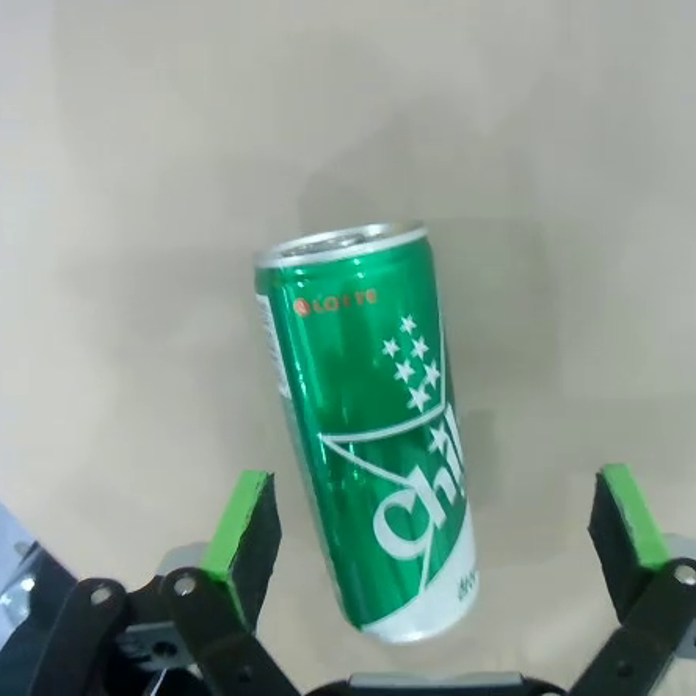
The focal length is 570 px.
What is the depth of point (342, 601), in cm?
17.7
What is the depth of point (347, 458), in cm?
15.3
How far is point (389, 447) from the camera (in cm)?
15.3
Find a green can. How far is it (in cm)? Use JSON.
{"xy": [366, 416], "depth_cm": 15.0}
